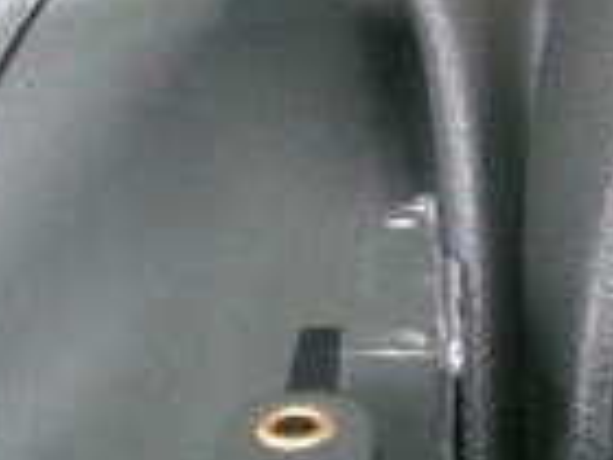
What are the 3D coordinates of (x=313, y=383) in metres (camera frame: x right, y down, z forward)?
(0.001, 0.014, 0.087)

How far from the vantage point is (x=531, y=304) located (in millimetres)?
92

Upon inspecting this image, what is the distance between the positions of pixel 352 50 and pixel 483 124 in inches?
3.06

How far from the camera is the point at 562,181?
91mm

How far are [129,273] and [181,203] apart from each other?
15 mm

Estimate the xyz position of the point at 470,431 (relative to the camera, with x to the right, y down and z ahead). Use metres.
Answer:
(0.016, 0.019, 0.089)

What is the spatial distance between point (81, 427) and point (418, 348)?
0.10 meters

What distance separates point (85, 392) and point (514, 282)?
9.0 centimetres

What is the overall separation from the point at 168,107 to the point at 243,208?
0.03 metres

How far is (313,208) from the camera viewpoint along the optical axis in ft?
0.54

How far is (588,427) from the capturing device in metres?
0.08

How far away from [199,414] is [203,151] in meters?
0.05

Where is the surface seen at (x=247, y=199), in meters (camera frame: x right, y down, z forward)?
(-0.010, -0.005, 0.168)

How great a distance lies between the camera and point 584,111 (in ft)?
0.30

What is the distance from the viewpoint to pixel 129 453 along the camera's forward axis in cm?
15.6

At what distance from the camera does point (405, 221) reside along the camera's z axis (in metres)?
0.10

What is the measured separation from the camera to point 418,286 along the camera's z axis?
8.7cm

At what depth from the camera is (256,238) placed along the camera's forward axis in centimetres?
16.5
